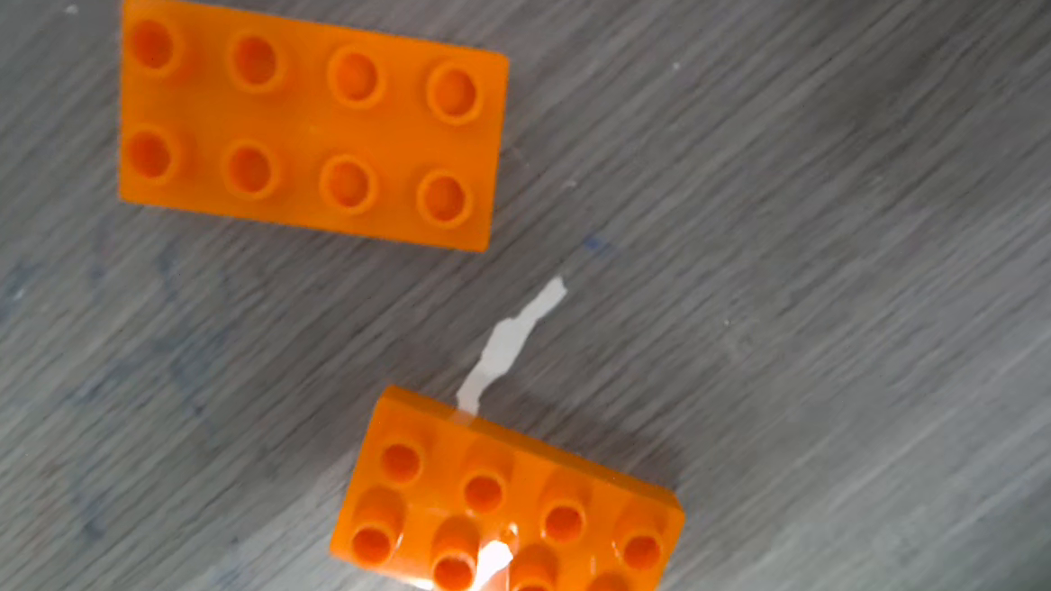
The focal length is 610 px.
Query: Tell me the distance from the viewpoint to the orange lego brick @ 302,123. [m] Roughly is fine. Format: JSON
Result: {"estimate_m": 0.10}
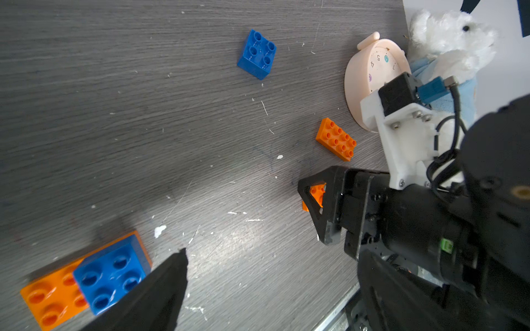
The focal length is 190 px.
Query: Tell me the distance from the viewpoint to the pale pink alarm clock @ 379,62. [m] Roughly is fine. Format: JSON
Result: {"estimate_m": 0.27}
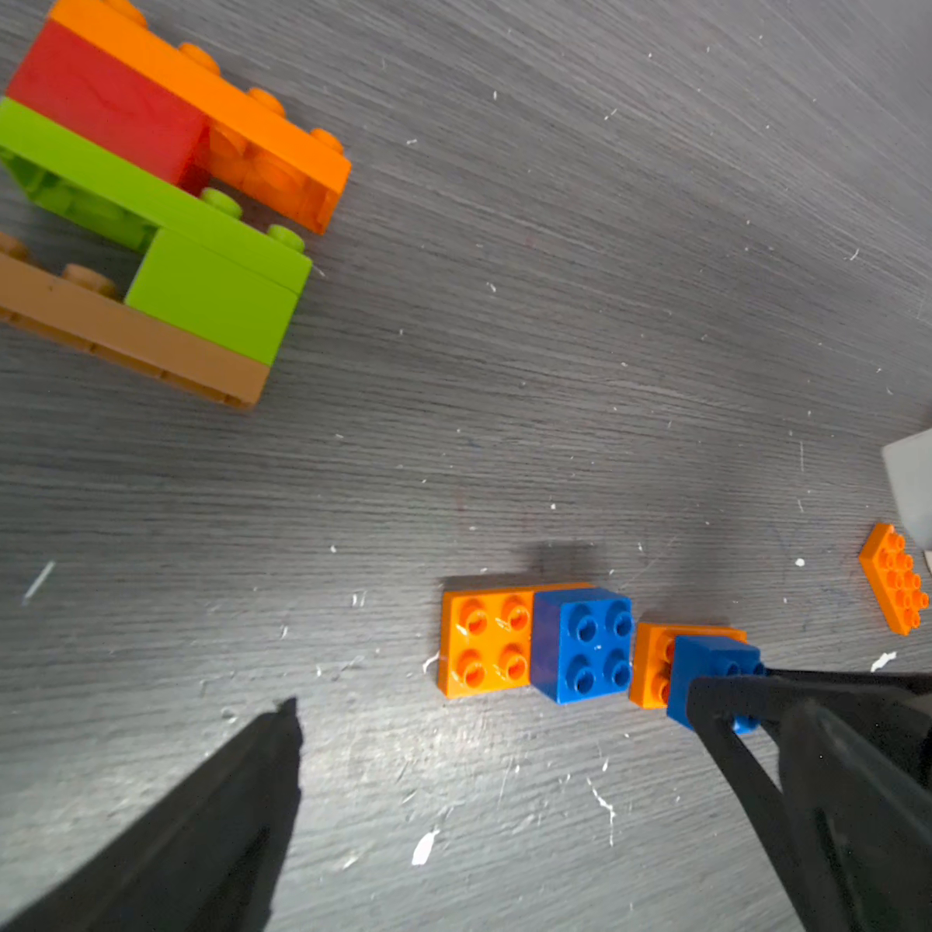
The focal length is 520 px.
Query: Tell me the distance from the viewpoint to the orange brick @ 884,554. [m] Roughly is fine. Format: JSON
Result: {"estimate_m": 0.33}
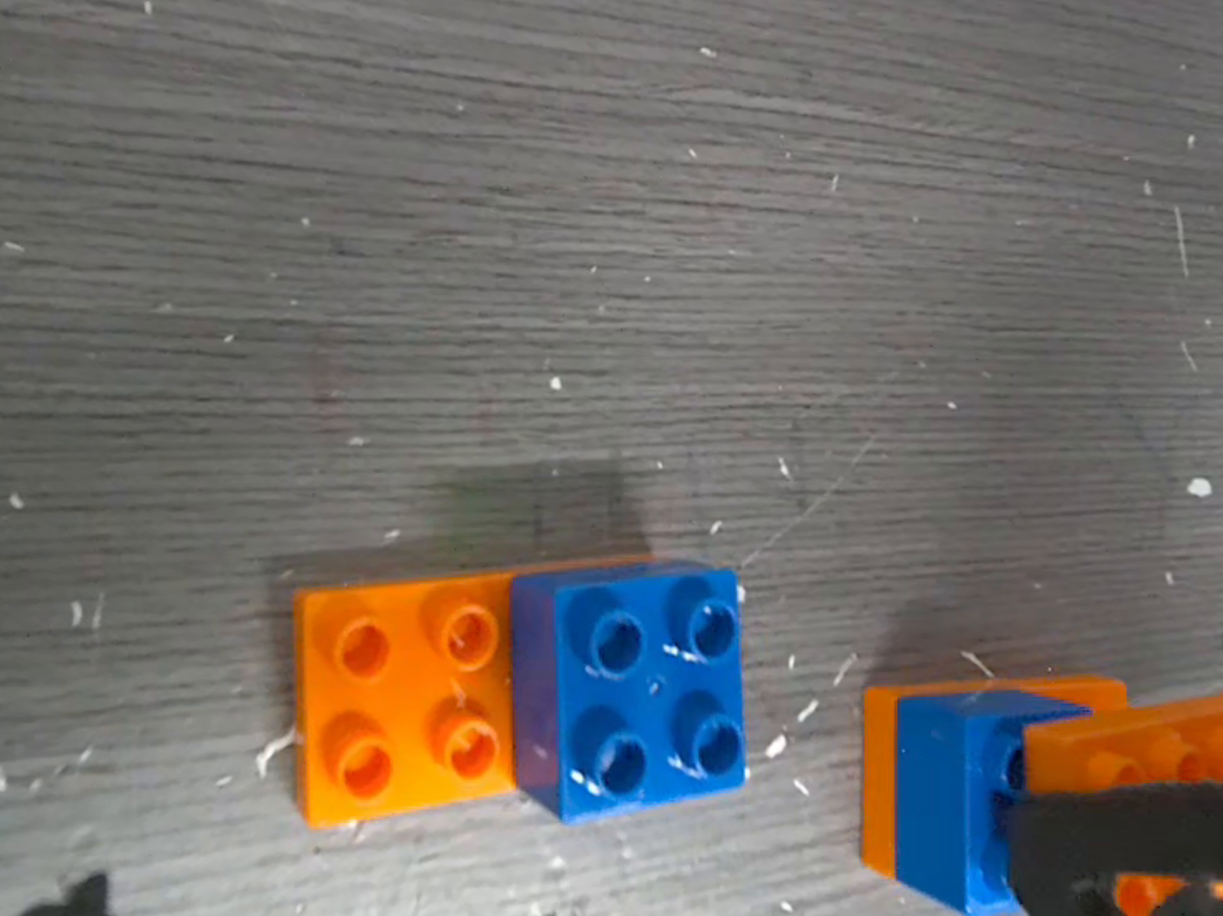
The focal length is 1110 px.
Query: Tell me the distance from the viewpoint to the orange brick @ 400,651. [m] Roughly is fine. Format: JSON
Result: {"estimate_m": 0.17}
